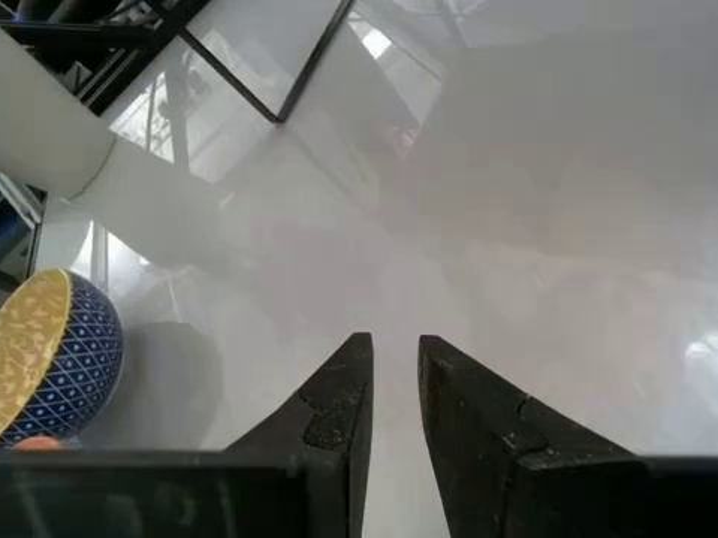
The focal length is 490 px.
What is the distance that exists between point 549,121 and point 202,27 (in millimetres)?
465

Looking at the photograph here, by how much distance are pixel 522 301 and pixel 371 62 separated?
0.666 ft

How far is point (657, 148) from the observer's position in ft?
0.591

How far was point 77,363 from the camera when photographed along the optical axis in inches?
10.47

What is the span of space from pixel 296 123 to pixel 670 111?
0.223 metres

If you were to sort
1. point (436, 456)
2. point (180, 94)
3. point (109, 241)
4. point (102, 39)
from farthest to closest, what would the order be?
point (102, 39), point (180, 94), point (109, 241), point (436, 456)

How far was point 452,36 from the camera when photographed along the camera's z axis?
281 mm

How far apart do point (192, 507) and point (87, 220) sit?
52.2cm

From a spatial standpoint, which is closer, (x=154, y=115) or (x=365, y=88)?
(x=365, y=88)

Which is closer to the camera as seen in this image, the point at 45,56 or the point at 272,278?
the point at 272,278

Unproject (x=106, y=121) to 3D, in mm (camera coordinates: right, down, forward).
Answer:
(-309, -180, 604)

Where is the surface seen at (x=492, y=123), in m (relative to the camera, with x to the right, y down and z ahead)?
(0.063, -0.068, 0.232)

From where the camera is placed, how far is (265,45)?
1.395ft

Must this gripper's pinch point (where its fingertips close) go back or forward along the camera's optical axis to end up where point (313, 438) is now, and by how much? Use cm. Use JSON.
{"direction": "back", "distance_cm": 4.5}

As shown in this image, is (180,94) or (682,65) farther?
(180,94)

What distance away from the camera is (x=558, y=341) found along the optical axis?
170mm

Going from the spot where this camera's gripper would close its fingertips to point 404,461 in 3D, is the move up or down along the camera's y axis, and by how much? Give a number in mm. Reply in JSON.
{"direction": "down", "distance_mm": 51}

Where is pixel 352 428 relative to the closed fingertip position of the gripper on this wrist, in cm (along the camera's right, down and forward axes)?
(-1.1, 0.2, -4.1)

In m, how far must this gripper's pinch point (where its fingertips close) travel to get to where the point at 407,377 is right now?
0.092

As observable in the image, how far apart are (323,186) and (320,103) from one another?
7.6 cm

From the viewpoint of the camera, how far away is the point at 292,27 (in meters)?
0.411

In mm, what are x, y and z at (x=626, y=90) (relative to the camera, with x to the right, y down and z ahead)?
(108, -72, 199)

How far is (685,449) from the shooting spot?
5.36 inches

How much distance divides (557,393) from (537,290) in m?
0.039

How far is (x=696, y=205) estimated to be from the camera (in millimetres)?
163

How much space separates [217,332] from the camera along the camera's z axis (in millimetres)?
281

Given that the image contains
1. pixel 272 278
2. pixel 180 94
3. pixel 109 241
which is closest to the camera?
pixel 272 278
